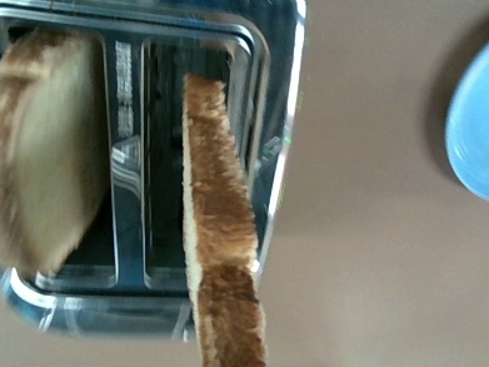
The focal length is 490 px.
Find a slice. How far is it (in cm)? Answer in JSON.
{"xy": [34, 117], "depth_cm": 18.0}
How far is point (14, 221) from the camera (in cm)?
18.4
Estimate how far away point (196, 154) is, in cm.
15.7
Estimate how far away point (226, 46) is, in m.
0.20
